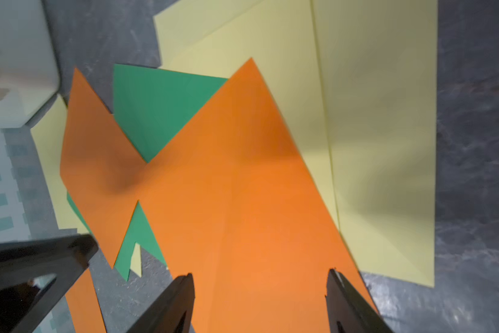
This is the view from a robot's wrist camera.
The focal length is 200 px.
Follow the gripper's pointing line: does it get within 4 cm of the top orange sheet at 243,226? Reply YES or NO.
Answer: YES.
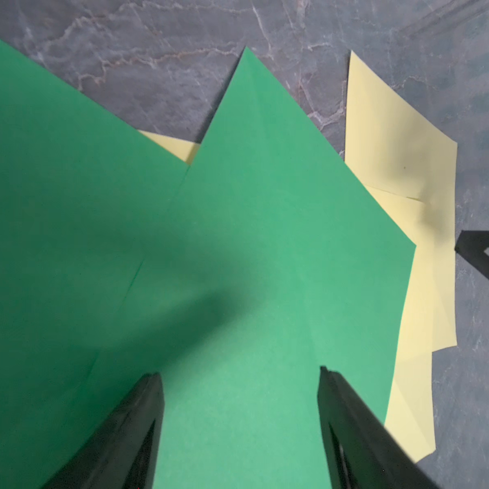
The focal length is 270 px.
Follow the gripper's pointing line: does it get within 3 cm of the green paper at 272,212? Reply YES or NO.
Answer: NO.
